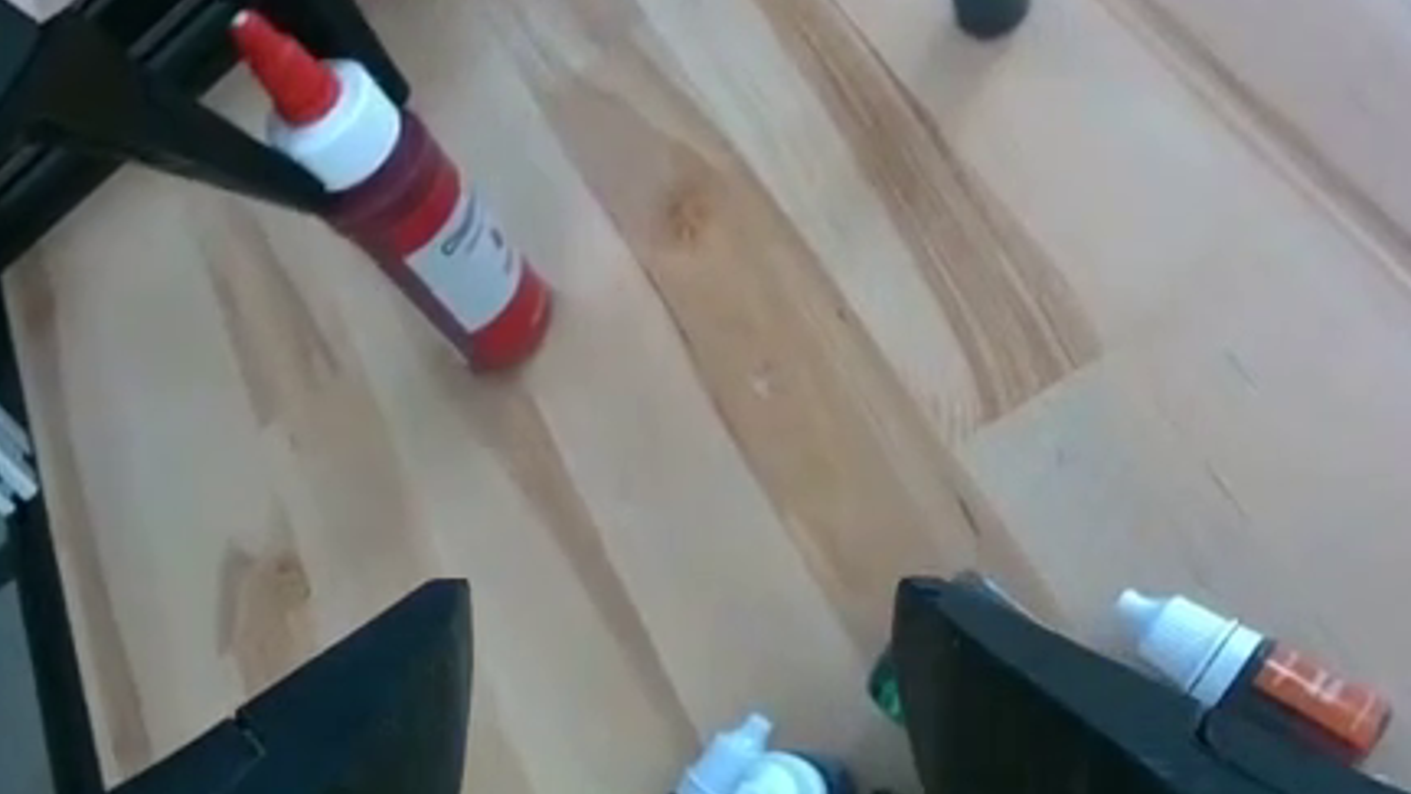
(1) the red food coloring bottle near (403, 210), width
(Unit: centimetres) Number only.
Solution: 3.0
(2) Which has more distance from the camera: the white cap near (1187, 638) or the red food coloring bottle near (403, 210)?
Solution: red food coloring bottle
